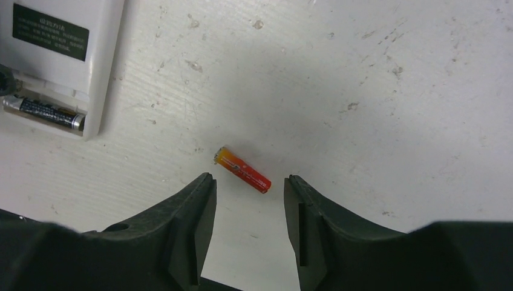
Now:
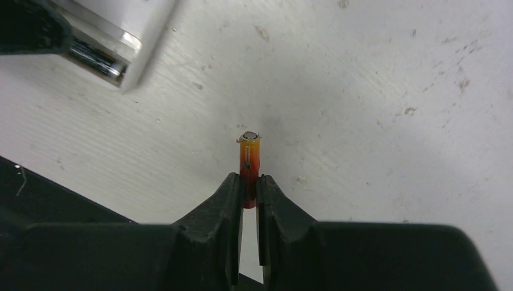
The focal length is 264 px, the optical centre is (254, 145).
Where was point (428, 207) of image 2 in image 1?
[404, 195]
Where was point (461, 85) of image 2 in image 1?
[396, 72]
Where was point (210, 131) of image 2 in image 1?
[172, 159]
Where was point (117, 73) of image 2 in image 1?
[78, 124]
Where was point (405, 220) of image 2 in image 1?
[384, 212]
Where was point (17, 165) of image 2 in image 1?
[21, 216]
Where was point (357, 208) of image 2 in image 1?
hidden
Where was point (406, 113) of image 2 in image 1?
[350, 108]
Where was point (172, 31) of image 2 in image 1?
[119, 80]
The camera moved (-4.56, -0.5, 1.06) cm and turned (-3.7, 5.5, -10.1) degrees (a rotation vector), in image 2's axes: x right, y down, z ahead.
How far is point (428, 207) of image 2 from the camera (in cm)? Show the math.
Same point in image 1: (404, 195)
Lens distortion: small
With the camera's turn undone = (404, 195) rotated by (3.7, -5.5, 10.1) degrees = (362, 198)
Disparity in x = 362 - 428 = -66 px
Pixels from centre = 362 - 254 = 108 px
Depth = (focal length * move right - pixels from centre * move ahead) / disparity = (264 * (-4.56) - 108 * 1.06) / (-66) = (-1203.84 - 114.48) / (-66) = -1318.32 / (-66) = 20.0 cm
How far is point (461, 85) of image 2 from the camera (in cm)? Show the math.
Same point in image 1: (396, 72)
Lens distortion: small
With the camera's turn undone = (396, 72) rotated by (3.7, -5.5, 10.1) degrees = (378, 81)
Disparity in x = 378 - 461 = -83 px
Pixels from centre = 378 - 254 = 124 px
Depth = (focal length * move right - pixels from centre * move ahead) / disparity = (264 * (-4.56) - 124 * 1.06) / (-83) = (-1203.84 - 131.44) / (-83) = -1335.28 / (-83) = 16.1 cm
